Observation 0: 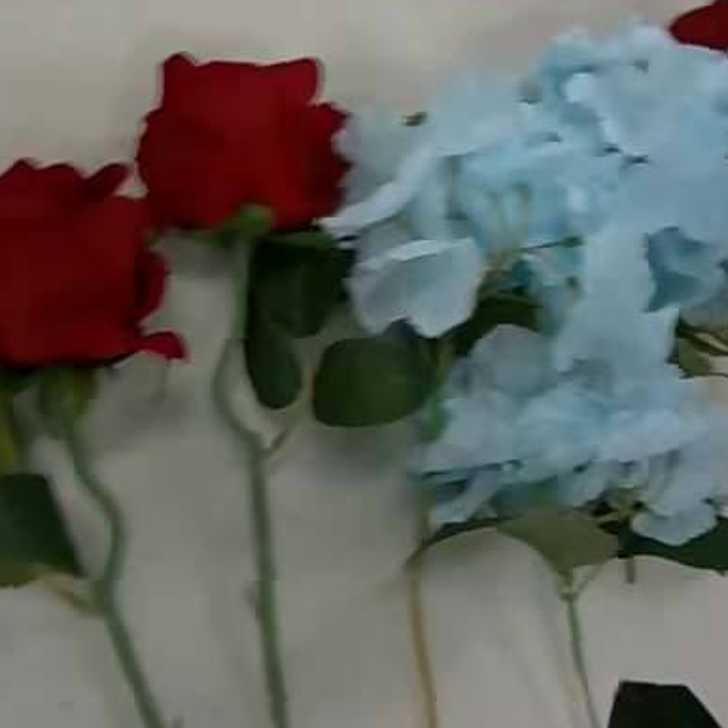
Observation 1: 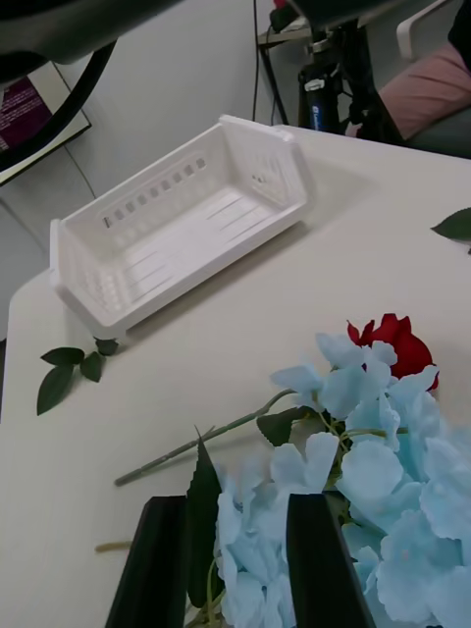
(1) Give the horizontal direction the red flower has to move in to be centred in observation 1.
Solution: left
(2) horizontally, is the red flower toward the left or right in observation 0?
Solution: left
